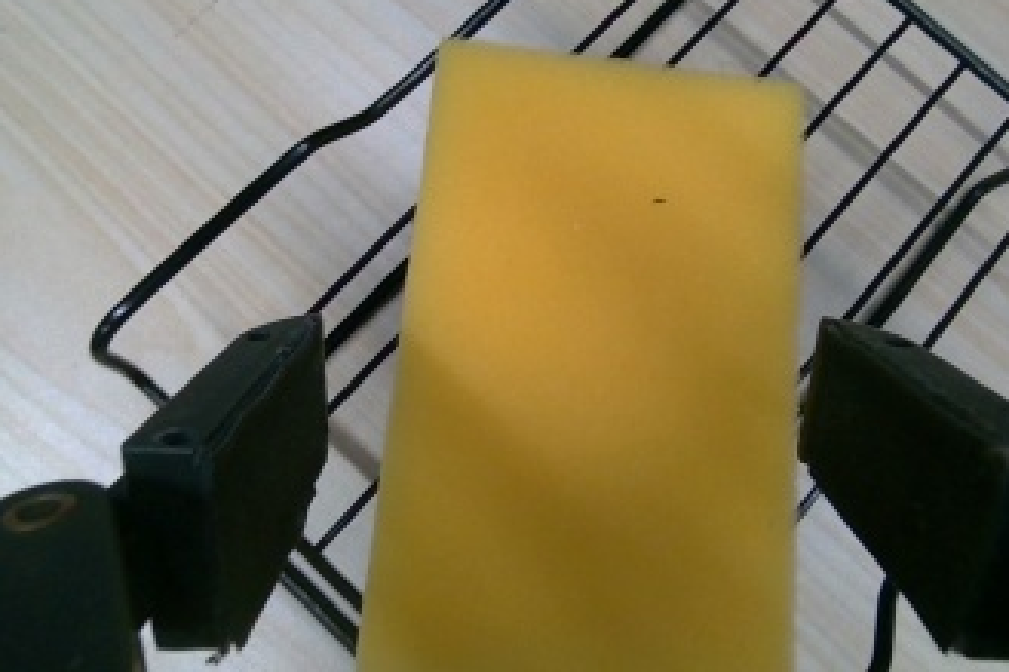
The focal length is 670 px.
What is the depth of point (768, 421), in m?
0.094
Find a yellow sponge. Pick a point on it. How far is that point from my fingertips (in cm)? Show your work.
Where the fingertips would meet: pixel (551, 354), depth ≈ 11.2 cm
Yellow sponge: pixel (584, 535), depth ≈ 10.4 cm
Ahead = object depth − fingertip depth = 10.4 − 11.2 = -0.8 cm
Right of the fingertips ≈ 0.5 cm
Down from the fingertips ≈ 2.8 cm
Total distance = √(ahead² + right² + down²) = √((-0.8)² + 0.5² + 2.8²) = 3.0 cm
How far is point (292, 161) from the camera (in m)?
0.181
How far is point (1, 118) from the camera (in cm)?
18.2
